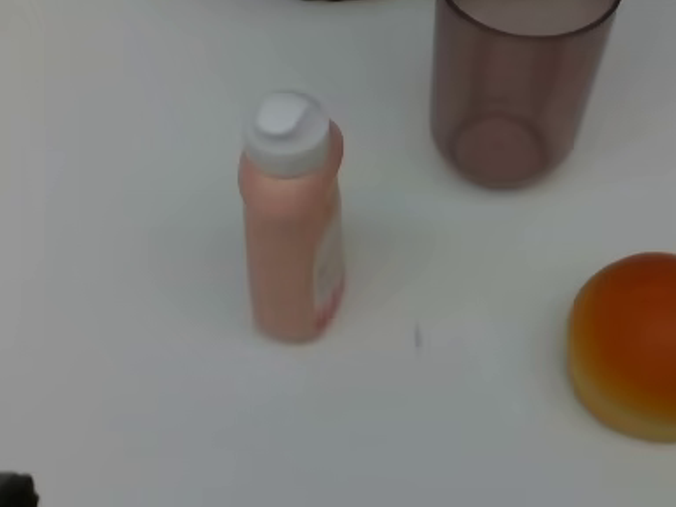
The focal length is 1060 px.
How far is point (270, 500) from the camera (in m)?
0.38
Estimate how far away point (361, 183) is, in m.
0.46
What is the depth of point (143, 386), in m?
0.40
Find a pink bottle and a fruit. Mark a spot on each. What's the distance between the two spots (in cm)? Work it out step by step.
Pink bottle: at (293, 226), depth: about 34.9 cm
Fruit: at (661, 345), depth: about 36.6 cm
Gap across the image: about 13.1 cm
Depth gap = 36.6 - 34.9 = 1.7 cm
Distance = sqrt(gap across the image^2 + depth gap^2) = sqrt(13.1^2 + 1.7^2) = 13.2 cm
